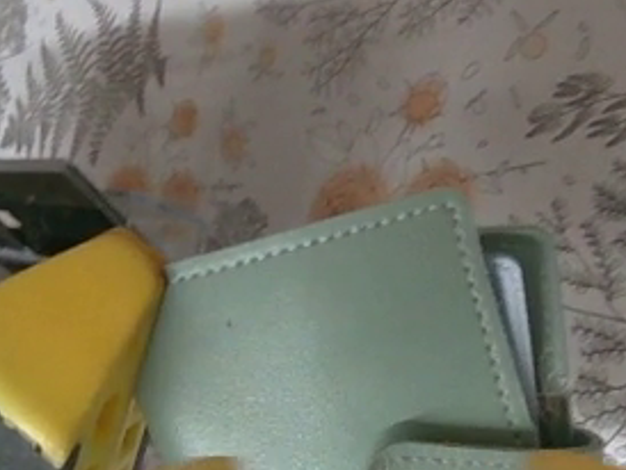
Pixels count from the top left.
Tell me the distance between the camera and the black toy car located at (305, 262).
There isn't a black toy car in this view.

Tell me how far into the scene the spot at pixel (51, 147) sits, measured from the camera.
It's roughly 500mm from the lens.

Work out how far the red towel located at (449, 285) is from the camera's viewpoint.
No red towel in view, so I can't say.

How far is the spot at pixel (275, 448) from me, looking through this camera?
Close to 169mm.

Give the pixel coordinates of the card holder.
(320, 384)

